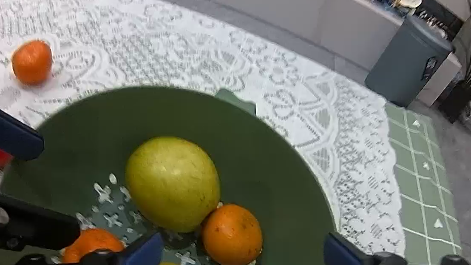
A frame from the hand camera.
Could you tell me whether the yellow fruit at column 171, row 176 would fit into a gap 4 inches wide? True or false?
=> true
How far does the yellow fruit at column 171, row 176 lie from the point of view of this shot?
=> 7.9 inches
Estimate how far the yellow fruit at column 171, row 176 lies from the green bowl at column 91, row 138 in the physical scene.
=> 2.5 inches
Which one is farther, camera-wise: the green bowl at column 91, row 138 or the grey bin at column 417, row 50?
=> the grey bin
